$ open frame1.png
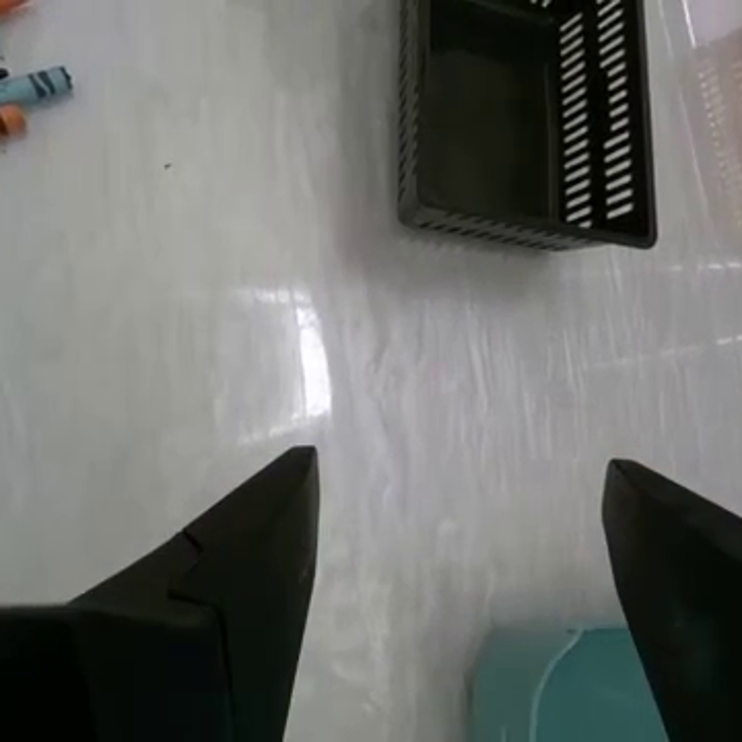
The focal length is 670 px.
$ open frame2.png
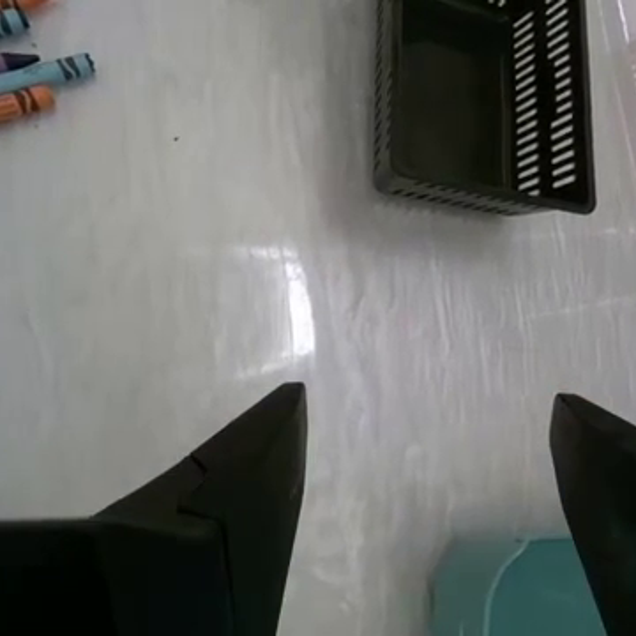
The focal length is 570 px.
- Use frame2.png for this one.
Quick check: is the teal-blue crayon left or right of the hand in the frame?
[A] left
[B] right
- A
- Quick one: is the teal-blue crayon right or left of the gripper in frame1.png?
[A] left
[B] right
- A
